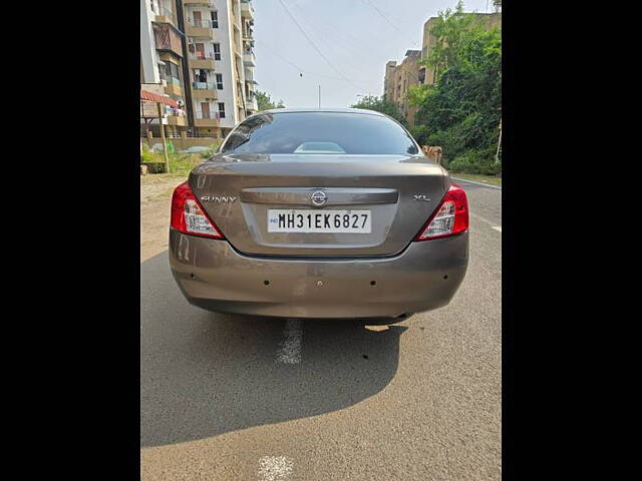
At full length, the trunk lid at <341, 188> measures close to 1.28m.
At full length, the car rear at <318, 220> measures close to 1.56m.
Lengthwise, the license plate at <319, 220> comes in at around 0.53m.
